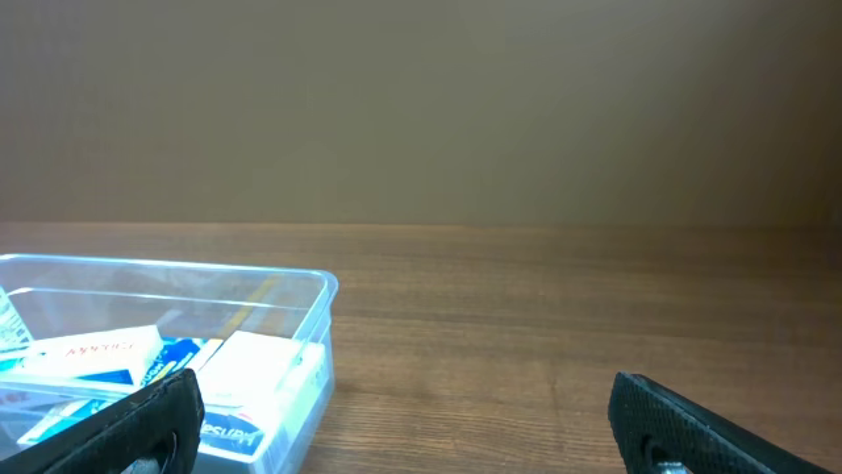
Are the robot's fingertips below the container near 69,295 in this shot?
yes

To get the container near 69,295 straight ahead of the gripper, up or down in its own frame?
down

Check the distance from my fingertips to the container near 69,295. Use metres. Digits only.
0.416

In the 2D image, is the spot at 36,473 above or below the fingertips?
below

